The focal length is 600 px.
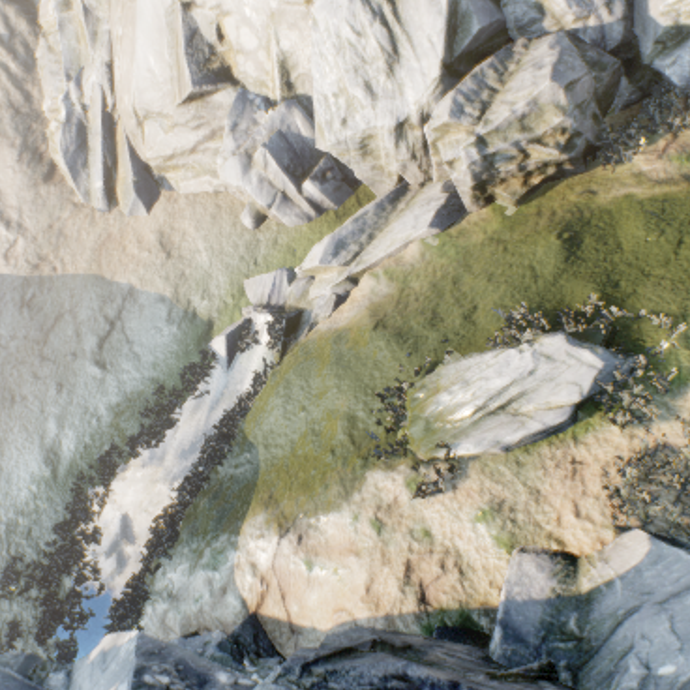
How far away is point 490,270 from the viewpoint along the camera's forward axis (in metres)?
13.7

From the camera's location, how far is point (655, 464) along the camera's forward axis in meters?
9.36

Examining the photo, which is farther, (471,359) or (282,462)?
(282,462)

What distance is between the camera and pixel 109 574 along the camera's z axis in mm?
17040

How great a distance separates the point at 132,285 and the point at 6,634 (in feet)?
40.3

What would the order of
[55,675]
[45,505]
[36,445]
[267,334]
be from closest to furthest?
[55,675] → [267,334] → [45,505] → [36,445]

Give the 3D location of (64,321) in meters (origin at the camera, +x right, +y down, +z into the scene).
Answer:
(-11.37, -0.94, 22.93)

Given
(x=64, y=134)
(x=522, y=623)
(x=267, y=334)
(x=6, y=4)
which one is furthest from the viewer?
(x=6, y=4)

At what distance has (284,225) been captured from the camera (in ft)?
64.0

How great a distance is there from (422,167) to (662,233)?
651cm

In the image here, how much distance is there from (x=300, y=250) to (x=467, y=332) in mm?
7534

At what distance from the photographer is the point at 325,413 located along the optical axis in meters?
14.3

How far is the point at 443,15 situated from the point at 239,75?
798 cm

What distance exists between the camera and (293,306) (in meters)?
17.8

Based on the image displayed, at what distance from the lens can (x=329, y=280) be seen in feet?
56.1

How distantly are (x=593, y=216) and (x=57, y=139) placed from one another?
22.8 metres

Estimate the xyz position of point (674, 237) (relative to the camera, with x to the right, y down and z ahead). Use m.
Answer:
(5.80, -1.95, 11.64)

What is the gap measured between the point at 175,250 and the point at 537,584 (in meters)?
17.1

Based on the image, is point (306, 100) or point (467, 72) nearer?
point (467, 72)

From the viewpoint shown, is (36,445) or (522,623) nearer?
(522,623)

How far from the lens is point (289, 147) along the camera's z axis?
744 inches

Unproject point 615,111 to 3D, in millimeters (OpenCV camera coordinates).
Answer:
(6199, -5469, 14859)

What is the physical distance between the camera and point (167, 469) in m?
17.8
